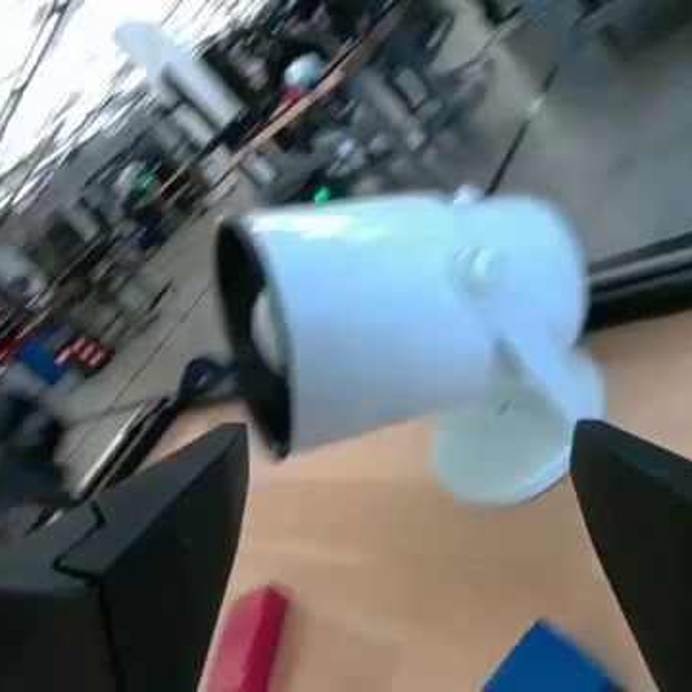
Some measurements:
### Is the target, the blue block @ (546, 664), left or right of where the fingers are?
Right.

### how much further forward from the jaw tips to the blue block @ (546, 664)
0.072 m along the approach axis.

